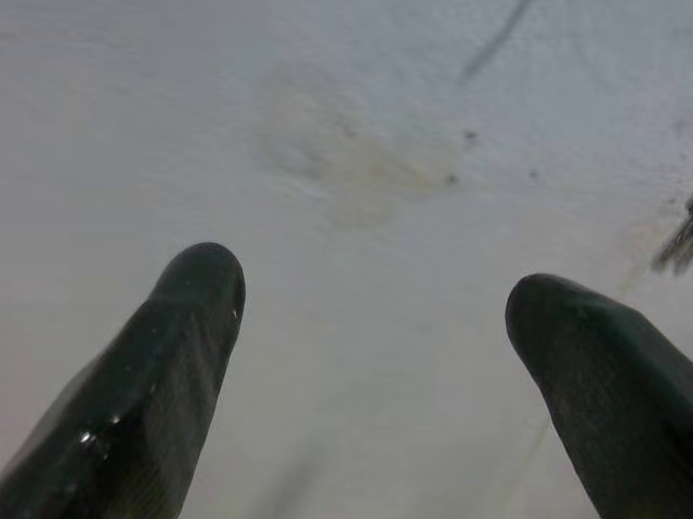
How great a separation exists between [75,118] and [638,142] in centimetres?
30.9

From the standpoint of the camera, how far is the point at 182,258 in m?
0.089

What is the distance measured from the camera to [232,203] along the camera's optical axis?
0.236m

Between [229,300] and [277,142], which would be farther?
[277,142]

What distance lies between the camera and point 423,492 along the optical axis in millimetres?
429

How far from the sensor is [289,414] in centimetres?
32.8

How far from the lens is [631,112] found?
25.4 centimetres

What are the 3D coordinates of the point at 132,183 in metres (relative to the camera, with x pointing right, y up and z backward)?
(-0.112, 0.038, -0.219)

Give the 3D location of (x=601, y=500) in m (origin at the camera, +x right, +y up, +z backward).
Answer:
(0.041, -0.040, -0.071)

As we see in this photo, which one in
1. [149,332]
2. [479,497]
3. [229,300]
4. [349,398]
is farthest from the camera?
[479,497]

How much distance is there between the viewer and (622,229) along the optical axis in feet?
0.987

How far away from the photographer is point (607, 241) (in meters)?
0.304

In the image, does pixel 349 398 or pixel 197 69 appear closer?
pixel 197 69

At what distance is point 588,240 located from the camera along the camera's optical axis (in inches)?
11.79

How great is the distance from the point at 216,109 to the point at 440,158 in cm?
12.2

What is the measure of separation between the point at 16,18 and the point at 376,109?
6.22 inches

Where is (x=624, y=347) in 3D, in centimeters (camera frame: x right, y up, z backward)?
(4.2, -1.4, -6.7)

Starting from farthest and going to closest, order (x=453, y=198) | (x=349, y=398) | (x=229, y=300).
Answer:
1. (x=349, y=398)
2. (x=453, y=198)
3. (x=229, y=300)

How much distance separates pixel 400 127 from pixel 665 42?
151 millimetres

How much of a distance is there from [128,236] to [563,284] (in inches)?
8.59

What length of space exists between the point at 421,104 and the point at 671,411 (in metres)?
0.198

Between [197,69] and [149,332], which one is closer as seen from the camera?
[149,332]

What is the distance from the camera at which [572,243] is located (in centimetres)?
29.7
